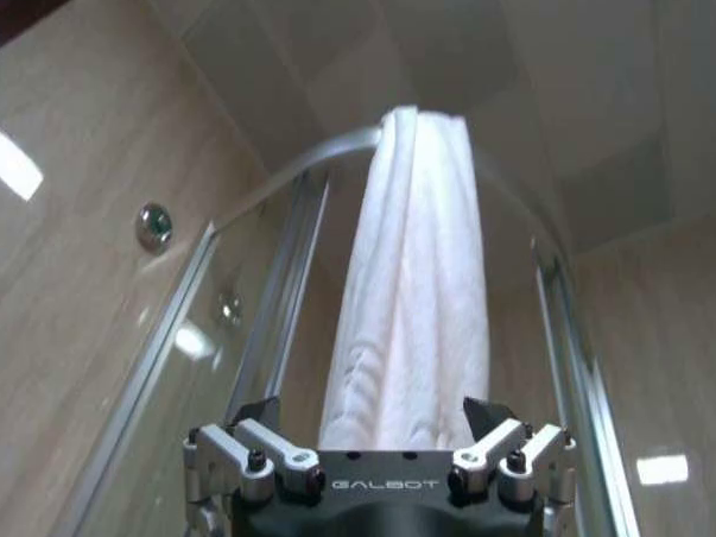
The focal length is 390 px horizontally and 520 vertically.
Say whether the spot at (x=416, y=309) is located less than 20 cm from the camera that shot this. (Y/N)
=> N
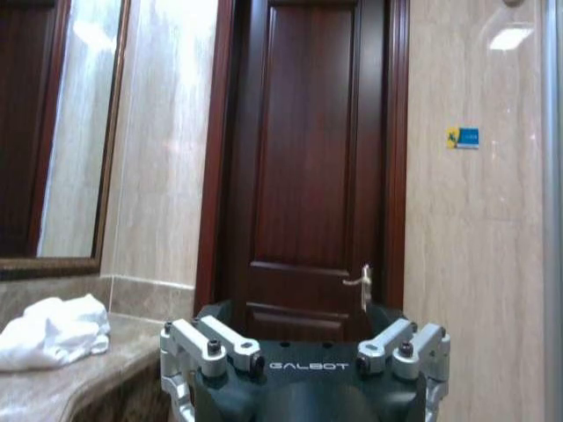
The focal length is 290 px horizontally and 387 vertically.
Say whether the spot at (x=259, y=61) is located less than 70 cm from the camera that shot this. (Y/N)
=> N
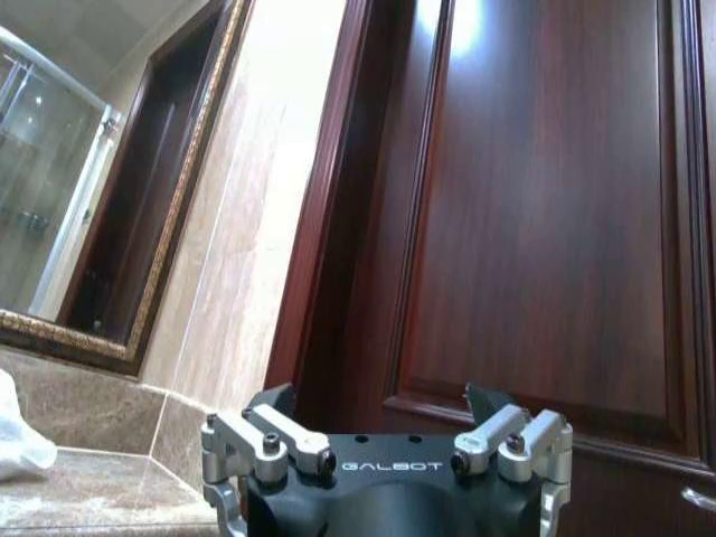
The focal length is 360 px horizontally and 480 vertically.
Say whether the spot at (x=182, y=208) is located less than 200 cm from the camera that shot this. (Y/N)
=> Y
